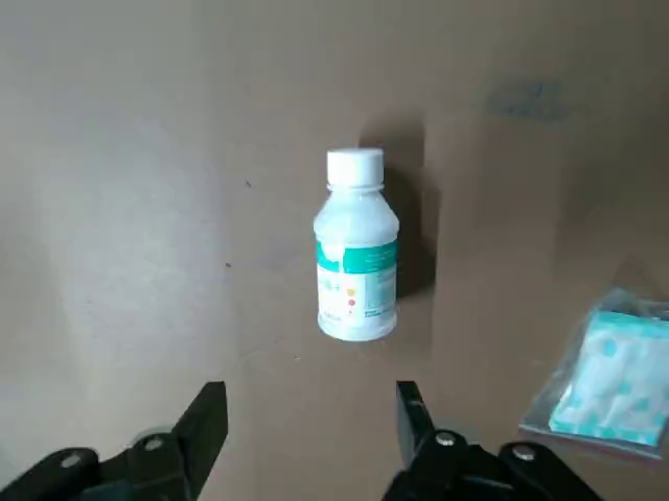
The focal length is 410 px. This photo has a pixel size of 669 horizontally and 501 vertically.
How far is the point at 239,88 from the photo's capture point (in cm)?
22.9

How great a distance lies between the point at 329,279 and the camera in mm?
214

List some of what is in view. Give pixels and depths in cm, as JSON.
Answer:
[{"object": "disinfectant", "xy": [355, 252], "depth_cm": 20.3}]

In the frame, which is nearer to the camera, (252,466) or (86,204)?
(86,204)

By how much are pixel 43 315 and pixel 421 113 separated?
307mm

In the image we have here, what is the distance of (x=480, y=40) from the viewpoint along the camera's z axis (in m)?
0.204

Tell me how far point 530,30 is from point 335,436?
0.284m

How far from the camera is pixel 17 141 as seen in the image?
0.854 ft

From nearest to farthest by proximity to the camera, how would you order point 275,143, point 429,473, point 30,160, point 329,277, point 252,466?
point 429,473 < point 329,277 < point 275,143 < point 30,160 < point 252,466

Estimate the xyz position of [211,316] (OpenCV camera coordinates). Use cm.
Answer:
(-8.6, 4.5, 28.1)

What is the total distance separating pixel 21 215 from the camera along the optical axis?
27.8cm

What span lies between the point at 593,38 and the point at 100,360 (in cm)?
37.8

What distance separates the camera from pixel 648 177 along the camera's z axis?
213 mm

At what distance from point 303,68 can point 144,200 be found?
0.132 meters

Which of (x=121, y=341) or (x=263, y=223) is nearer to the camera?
(x=263, y=223)

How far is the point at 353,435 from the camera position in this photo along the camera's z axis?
0.297 meters

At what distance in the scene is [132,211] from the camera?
26.4 cm

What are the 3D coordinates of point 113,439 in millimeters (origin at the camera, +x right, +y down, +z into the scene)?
(-186, 157, 336)
